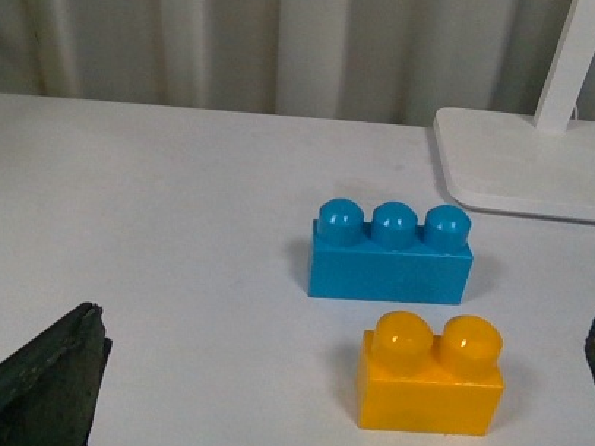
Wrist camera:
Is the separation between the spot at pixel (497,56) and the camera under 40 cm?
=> No
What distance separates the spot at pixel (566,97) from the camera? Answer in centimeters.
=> 55.2
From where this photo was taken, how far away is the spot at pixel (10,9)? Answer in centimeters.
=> 64.3
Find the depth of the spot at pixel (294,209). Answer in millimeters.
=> 468
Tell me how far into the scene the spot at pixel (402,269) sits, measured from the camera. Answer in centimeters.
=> 36.4
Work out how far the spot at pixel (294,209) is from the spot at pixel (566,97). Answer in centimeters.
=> 29.1
